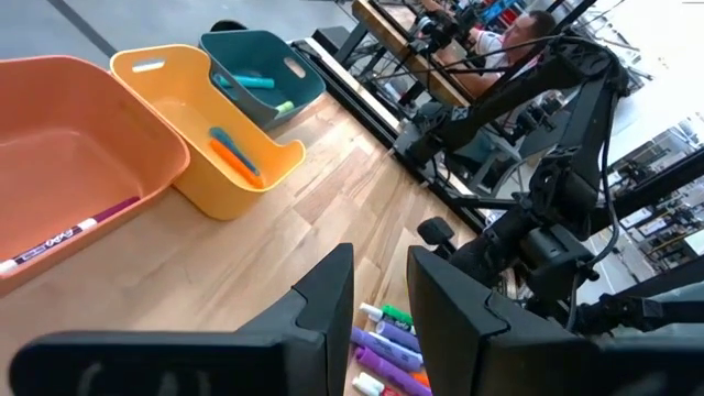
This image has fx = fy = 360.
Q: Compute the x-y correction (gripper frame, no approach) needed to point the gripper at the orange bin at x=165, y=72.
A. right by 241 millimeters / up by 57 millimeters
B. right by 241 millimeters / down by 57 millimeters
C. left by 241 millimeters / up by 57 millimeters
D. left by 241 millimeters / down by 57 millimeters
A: C
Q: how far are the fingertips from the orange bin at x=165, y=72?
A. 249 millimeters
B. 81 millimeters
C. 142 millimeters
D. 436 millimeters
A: D
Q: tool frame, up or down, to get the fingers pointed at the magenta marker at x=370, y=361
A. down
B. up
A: A
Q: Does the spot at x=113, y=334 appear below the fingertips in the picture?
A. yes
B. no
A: A
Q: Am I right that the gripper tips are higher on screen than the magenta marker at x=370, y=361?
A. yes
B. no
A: A
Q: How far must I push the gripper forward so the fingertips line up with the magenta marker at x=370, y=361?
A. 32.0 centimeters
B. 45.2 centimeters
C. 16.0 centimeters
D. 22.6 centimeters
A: D
